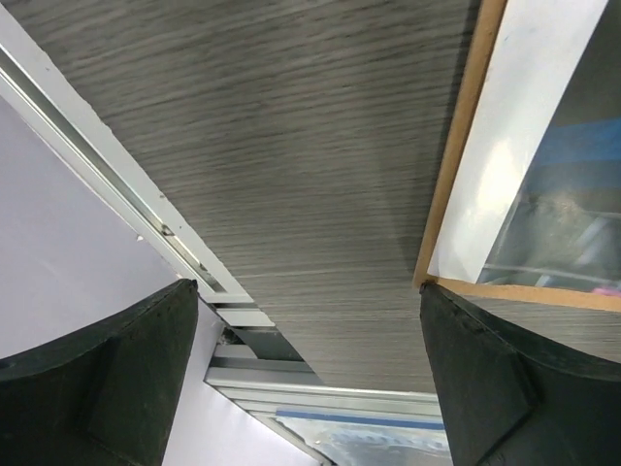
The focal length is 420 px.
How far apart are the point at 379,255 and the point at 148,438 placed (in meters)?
0.088

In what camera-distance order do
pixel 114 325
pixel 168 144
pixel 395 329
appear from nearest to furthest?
pixel 114 325 < pixel 168 144 < pixel 395 329

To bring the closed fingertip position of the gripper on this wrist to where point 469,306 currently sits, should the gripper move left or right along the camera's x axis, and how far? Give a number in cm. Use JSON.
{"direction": "right", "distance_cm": 4.4}

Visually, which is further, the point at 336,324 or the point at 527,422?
the point at 336,324

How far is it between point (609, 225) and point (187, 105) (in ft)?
0.381

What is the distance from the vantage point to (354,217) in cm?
13.2

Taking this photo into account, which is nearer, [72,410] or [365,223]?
[72,410]

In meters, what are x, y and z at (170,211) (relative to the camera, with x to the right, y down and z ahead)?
(-0.060, -0.009, 0.179)

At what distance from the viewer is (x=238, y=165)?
124 mm

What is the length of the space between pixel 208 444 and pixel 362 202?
0.893 ft

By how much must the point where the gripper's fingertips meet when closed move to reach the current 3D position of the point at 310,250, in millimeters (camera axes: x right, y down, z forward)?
(1, -12, 3)

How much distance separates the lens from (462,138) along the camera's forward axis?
0.328 feet

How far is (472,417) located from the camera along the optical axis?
0.099m

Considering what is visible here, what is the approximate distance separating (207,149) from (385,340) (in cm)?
12.7

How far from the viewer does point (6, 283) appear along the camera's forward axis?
18.3 cm

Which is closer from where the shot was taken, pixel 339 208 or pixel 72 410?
pixel 72 410

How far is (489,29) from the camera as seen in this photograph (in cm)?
7.9

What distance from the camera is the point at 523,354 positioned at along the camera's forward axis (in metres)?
0.078

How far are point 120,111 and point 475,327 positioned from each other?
10.8 centimetres

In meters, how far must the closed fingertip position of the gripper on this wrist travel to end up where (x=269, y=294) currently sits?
0.041

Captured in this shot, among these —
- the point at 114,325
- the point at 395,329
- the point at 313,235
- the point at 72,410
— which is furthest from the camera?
the point at 395,329

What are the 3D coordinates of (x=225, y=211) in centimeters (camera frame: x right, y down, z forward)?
(-2.9, -0.7, 14.3)

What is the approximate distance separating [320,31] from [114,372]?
0.270 ft

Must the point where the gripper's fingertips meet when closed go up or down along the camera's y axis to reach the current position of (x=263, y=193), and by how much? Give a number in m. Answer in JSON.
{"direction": "up", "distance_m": 0.031}

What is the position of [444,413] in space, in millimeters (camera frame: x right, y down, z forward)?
(39, 52, 120)

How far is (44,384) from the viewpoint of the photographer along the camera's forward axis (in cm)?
6.4

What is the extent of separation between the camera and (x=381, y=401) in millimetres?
275
